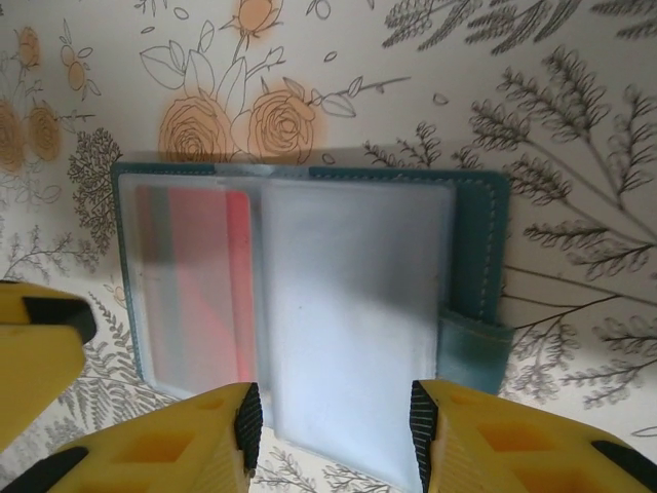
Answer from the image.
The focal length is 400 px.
Query: Estimate the distance between the camera and point 294,448. Answer in millimeters. Tell me briefly.
Result: 160 mm from the camera.
Query: Not the pixel distance, the real one: how far is point 227,44 from point 379,296, in millimeters? Tell me briefly.
Result: About 99 mm.
Query: Could you work out the distance between point 294,448 and point 32,456, in millimeters? Tell me briefly.
Result: 263 mm
Query: Let me know the depth of point 317,19. Answer in millimeters. Tell me briefly.
Result: Around 118 mm.
Query: What's the camera's distance to point 379,296, in millimeters? Tell me briefly.
Result: Maybe 113 mm.
